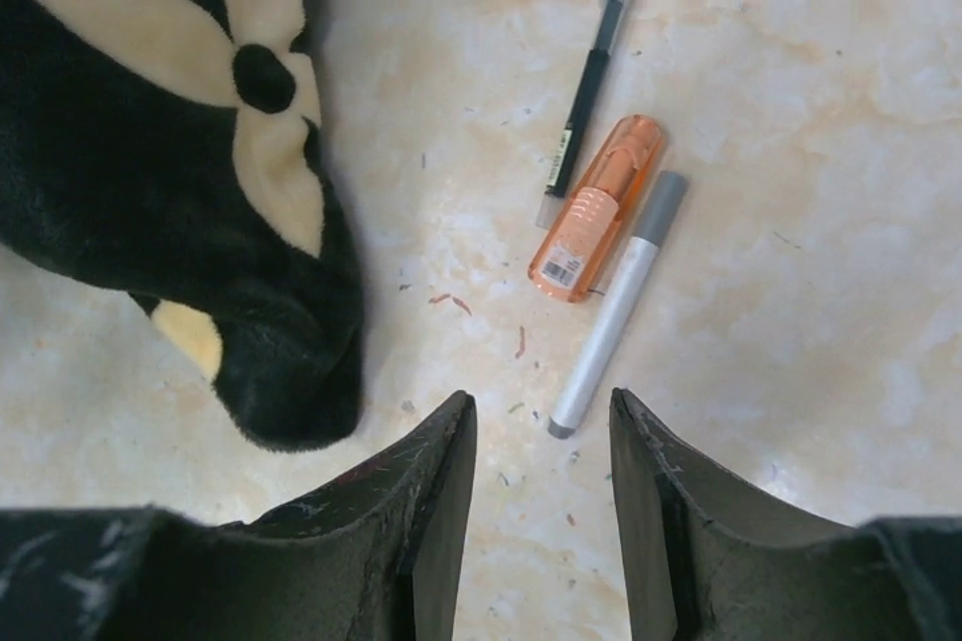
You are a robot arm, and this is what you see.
To nest the black plush at (x=123, y=210) onto the white marker at (x=670, y=187), which horizontal direction must the black plush at (x=123, y=210) move as the camera sees it: right or left? Right.
After spinning the image a half circle, would the white marker at (x=670, y=187) lie right or left of centre? Left.
